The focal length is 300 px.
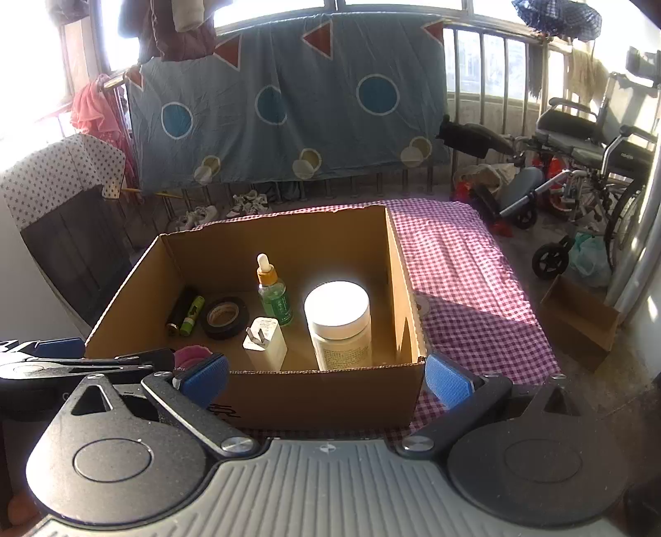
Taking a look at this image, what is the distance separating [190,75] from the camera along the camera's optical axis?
1.146 m

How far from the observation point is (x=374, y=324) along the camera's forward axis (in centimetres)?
33.7

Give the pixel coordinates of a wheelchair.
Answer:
(591, 165)

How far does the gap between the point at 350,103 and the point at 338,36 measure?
34.1 centimetres

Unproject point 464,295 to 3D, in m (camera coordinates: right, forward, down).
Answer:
(0.167, 0.356, 0.017)

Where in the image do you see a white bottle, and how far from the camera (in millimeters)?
(341,326), 211 millimeters

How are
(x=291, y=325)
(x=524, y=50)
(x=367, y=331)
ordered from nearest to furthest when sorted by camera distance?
(x=367, y=331), (x=291, y=325), (x=524, y=50)

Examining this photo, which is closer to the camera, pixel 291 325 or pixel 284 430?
pixel 284 430

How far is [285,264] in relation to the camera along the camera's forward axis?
1.231 ft

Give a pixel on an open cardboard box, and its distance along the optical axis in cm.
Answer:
(405, 289), 22.7 cm

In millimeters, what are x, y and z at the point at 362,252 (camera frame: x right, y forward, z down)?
(39, 354, -34)

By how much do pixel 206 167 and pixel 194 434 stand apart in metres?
1.653

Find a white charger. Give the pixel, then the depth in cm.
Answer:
[265,343], 27.8 cm

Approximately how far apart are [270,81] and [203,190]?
28.31 inches

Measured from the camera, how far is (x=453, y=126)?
0.932m

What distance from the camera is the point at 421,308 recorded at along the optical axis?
35.1cm

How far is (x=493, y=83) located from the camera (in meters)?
1.149

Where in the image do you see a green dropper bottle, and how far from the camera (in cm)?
(275, 295), 32.2 cm

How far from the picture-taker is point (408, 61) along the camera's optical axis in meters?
1.106

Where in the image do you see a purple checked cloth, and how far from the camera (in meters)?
(467, 281), 0.374 meters

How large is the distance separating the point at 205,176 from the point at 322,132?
65.8 centimetres

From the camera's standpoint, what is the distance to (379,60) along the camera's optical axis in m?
1.118

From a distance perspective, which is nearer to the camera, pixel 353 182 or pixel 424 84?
pixel 424 84
